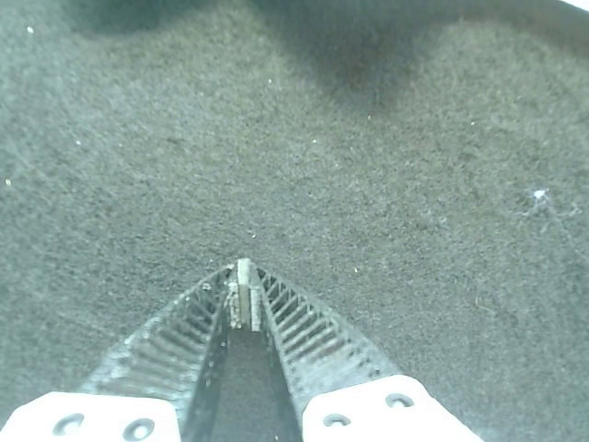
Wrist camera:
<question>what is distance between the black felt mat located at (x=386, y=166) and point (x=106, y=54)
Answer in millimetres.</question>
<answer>It's about 94 mm.</answer>
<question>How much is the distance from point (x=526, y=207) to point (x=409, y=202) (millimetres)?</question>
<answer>~37 mm</answer>
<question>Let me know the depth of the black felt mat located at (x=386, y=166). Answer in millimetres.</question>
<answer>Roughly 134 mm.</answer>
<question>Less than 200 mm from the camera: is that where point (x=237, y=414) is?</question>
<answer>Yep</answer>
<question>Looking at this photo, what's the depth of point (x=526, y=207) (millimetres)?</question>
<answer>Looks like 134 mm.</answer>
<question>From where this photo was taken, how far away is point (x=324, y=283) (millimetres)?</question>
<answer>It's 134 mm away.</answer>
